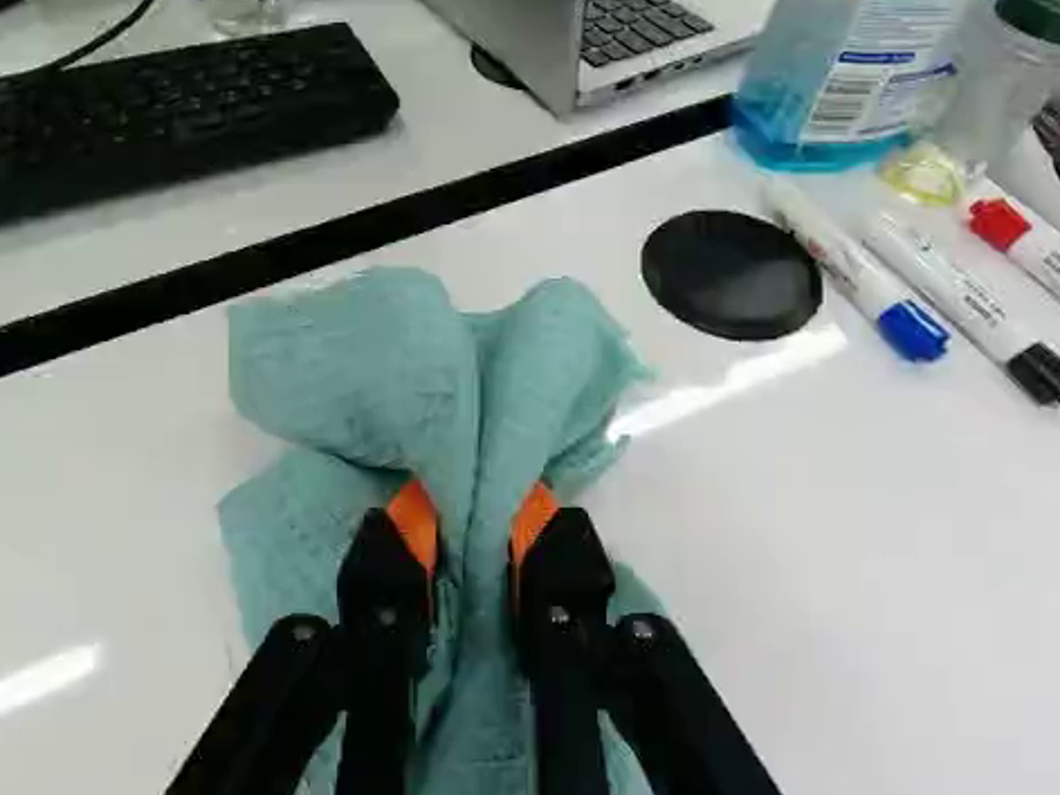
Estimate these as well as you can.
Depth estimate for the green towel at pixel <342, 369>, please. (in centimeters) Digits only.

17.9

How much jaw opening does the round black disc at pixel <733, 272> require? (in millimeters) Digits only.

90

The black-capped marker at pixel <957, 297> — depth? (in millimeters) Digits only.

249

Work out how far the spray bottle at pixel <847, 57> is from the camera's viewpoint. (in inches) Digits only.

10.1

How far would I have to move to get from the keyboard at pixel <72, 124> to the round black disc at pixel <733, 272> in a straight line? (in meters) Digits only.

0.358

